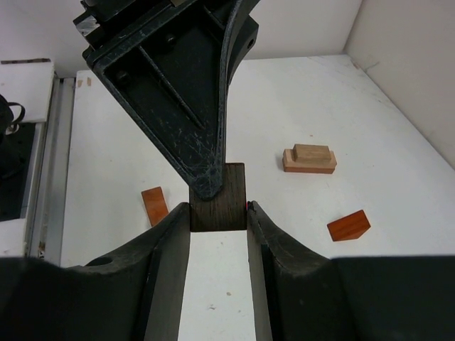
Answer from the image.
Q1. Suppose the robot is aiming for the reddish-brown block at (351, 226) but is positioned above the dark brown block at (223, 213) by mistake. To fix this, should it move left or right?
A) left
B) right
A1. B)

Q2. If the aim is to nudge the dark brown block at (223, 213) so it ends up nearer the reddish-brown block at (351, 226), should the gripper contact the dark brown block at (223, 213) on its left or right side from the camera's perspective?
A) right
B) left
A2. B)

